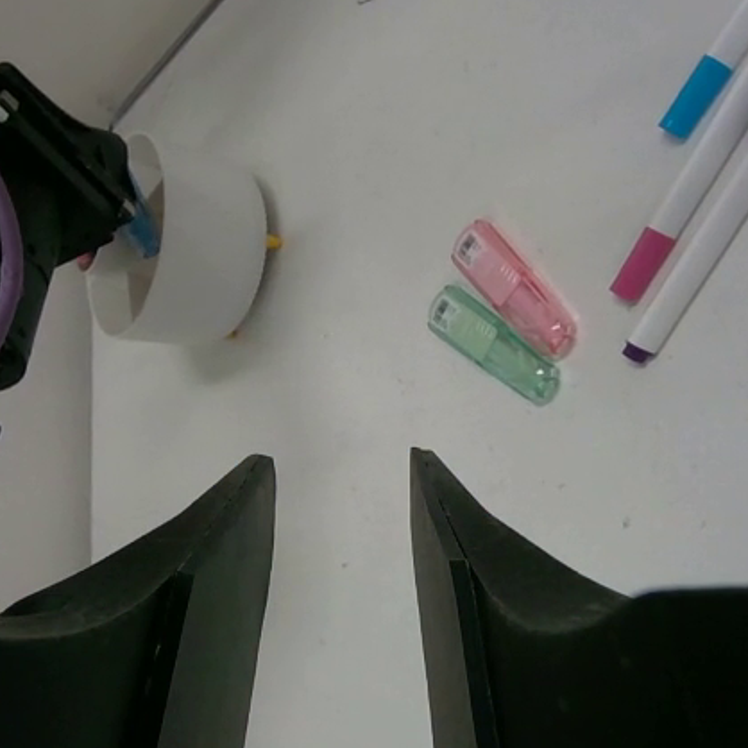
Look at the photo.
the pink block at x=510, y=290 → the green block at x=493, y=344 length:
3 centimetres.
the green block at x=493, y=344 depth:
35 centimetres.
